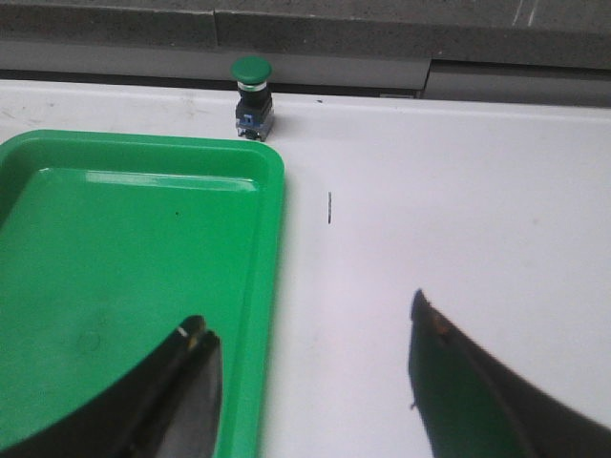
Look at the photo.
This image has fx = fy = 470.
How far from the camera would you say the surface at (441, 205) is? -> roughly 43.9 centimetres
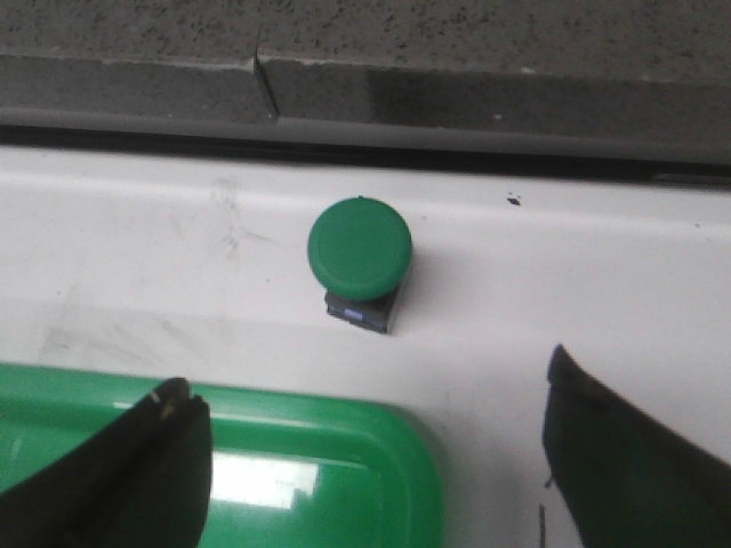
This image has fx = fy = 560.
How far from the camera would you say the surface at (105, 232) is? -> roughly 28.8 centimetres
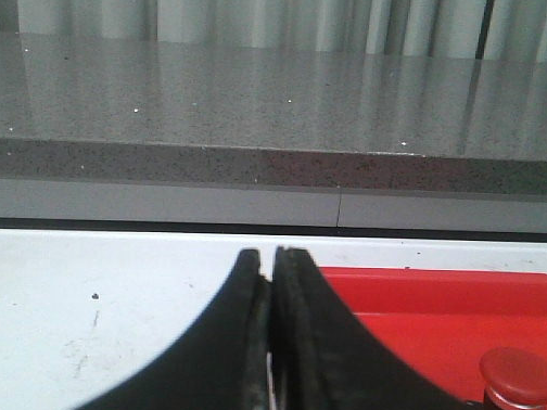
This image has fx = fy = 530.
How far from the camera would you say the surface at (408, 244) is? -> roughly 56.0 centimetres
